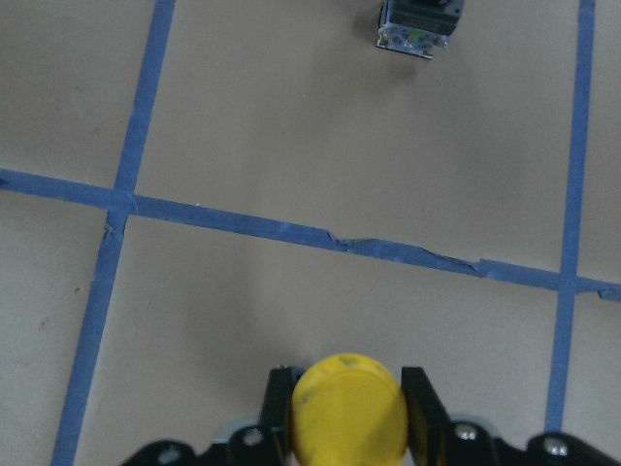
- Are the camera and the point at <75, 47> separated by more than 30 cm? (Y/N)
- N
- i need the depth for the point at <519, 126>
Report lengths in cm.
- The point at <519, 126> sits about 24.8 cm away.
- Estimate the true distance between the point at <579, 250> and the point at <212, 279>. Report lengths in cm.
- I'd say 19.6 cm.
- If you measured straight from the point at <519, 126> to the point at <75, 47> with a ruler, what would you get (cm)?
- I get 23.7 cm.
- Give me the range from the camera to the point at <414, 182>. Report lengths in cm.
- Roughly 23.9 cm.
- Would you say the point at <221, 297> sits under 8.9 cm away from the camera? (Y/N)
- N
